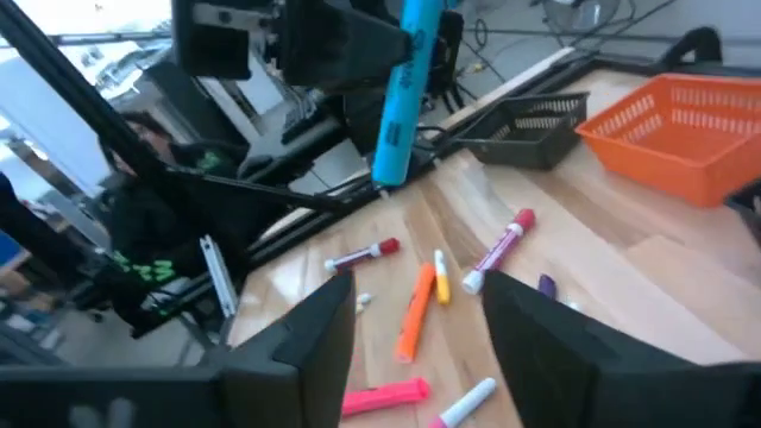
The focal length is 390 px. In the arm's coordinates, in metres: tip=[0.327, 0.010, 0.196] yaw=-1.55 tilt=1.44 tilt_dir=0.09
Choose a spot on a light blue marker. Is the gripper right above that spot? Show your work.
Light blue marker: pixel (402, 128)
Spot straight below the gripper: below the image
Offset right in the image ≈ 0.006 m
Offset up in the image ≈ 0.101 m
Image right, in the arm's axes = (cos(yaw), sin(yaw)) = (cos(-1.55), sin(-1.55)) = (0.021, -1.000)
Image up, in the arm's axes = (-sin(yaw), cos(yaw)) = (1.000, 0.021)
Move = offset right × image right + offset up × image up = 0.006 × (0.021, -1.000) + 0.101 × (1.000, 0.021) = (0.101, -0.004) m
Target = tip + move = (0.327, 0.010) + (0.101, -0.004) = (0.428, 0.006) m
Distance to move = √(0.101² + (-0.004)²) = 0.101 m
Lined up (within 0.02 m)? 0.101 ≥ 0.02, so no
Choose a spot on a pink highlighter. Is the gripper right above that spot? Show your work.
Pink highlighter: pixel (410, 391)
Spot straight below the gripper: below the image
Offset right in the image ≈ -0.090 m
Offset up in the image ≈ 0.129 m
Image right, in the arm's axes = (cos(yaw), sin(yaw)) = (cos(-1.55), sin(-1.55)) = (0.021, -1.000)
Image up, in the arm's axes = (-sin(yaw), cos(yaw)) = (1.000, 0.021)
Move = offset right × image right + offset up × image up = -0.090 × (0.021, -1.000) + 0.129 × (1.000, 0.021) = (0.127, 0.093) m
Target = tip + move = (0.327, 0.010) + (0.127, 0.093) = (0.454, 0.103) m
Distance to move = √(0.127² + 0.093²) = 0.157 m
Lined up (within 0.02 m)? 0.157 ≥ 0.02, so no
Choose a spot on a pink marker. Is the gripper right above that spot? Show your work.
Pink marker: pixel (521, 224)
Spot straight below the gripper: below the image
Offset right in the image ≈ 0.059 m
Offset up in the image ≈ 0.279 m
Image right, in the arm's axes = (cos(yaw), sin(yaw)) = (cos(-1.55), sin(-1.55)) = (0.021, -1.000)
Image up, in the arm's axes = (-sin(yaw), cos(yaw)) = (1.000, 0.021)
Move = offset right × image right + offset up × image up = 0.059 × (0.021, -1.000) + 0.279 × (1.000, 0.021) = (0.280, -0.053) m
Target = tip + move = (0.327, 0.010) + (0.280, -0.053) = (0.607, -0.043) m
Distance to move = √(0.280² + (-0.053)²) = 0.285 m
Lined up (within 0.02 m)? 0.285 ≥ 0.02, so no
